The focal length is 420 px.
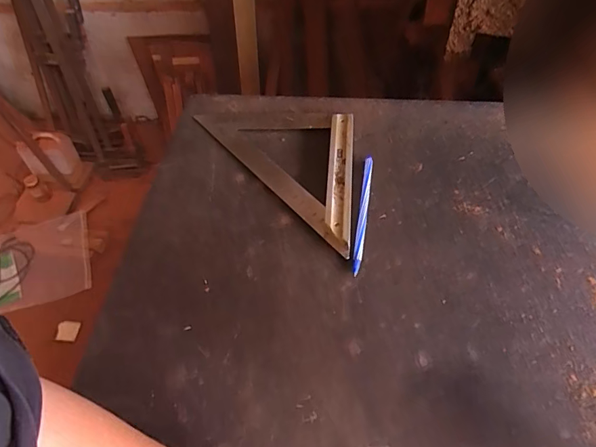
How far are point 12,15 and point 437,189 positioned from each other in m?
1.375

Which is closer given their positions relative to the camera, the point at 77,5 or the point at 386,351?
the point at 386,351

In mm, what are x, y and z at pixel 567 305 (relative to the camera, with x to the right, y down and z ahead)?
(226, 68, 349)

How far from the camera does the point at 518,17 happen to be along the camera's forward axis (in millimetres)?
628

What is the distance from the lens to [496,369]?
1.063ft

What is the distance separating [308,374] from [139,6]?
1273 mm

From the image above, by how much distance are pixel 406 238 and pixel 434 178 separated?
83 millimetres

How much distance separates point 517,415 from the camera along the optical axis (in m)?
0.306

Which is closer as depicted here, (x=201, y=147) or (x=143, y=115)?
(x=201, y=147)

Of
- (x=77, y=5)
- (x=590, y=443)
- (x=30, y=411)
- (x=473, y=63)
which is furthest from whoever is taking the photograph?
(x=77, y=5)

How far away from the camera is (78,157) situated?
1435 millimetres

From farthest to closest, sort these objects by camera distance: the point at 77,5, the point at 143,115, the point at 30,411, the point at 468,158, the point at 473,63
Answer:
1. the point at 143,115
2. the point at 77,5
3. the point at 473,63
4. the point at 468,158
5. the point at 30,411

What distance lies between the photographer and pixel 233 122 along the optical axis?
489mm

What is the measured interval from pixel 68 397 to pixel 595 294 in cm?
39.2

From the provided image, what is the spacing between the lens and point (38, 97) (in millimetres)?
1462

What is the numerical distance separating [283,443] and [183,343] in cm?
11.3

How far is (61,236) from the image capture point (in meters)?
1.323

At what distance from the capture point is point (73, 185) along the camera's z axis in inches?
55.61

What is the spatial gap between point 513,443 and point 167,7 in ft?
4.258

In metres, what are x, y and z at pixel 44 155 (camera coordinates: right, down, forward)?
(-0.810, -0.218, 1.348)

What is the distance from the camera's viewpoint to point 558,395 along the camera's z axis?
0.311m

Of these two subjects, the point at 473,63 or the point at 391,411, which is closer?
the point at 391,411

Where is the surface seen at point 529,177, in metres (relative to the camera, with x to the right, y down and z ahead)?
(0.238, -0.048, 0.425)
